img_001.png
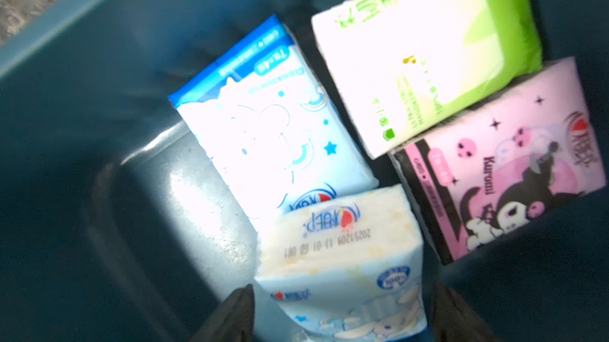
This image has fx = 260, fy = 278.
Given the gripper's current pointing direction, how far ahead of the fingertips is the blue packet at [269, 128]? 0.030 m
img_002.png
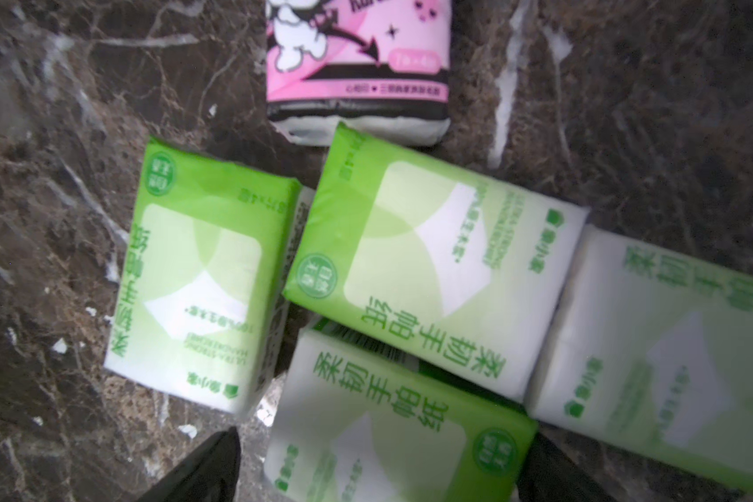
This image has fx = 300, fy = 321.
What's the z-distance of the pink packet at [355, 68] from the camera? 0.081 m
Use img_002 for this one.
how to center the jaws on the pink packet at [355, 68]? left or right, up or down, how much 0.006 m to the left, then 0.098 m up
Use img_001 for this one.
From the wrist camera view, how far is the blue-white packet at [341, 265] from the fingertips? 0.023 m
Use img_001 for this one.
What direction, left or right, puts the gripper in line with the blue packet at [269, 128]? Left
